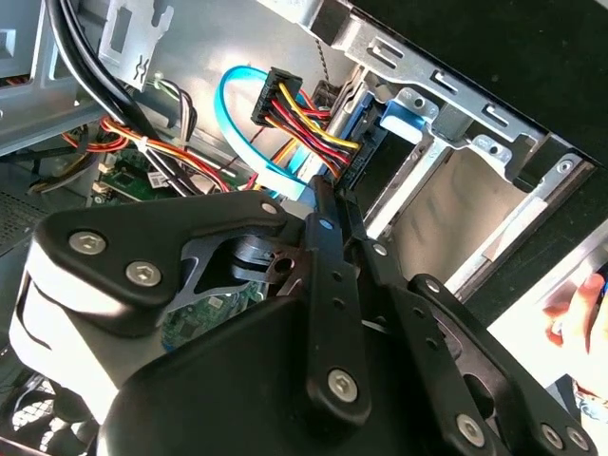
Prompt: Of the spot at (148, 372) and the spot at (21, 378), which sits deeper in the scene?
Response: the spot at (21, 378)

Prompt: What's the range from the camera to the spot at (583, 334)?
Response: 0.321 m

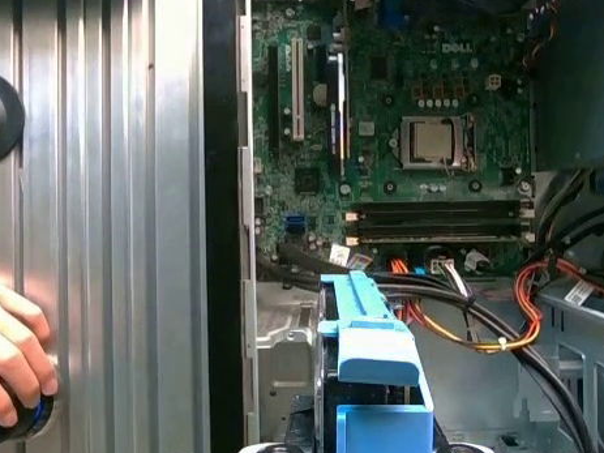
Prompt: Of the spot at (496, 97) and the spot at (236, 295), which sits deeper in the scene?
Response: the spot at (496, 97)

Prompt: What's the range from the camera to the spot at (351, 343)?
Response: 0.114 m

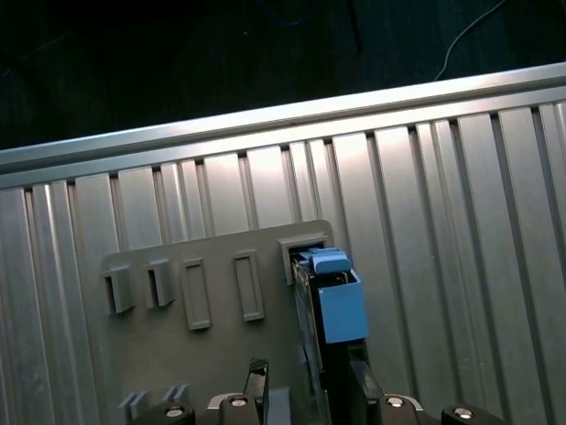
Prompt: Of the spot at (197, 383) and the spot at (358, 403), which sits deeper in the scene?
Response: the spot at (197, 383)

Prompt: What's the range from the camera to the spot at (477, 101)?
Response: 0.335 m

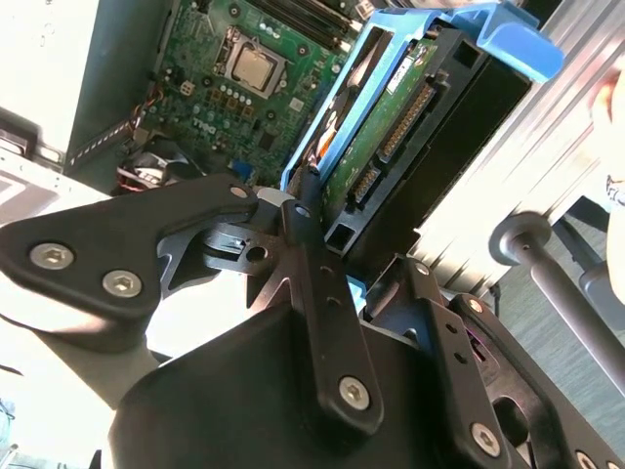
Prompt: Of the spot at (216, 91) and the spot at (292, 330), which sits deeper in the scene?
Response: the spot at (216, 91)

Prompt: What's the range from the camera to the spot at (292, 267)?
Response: 0.096 m

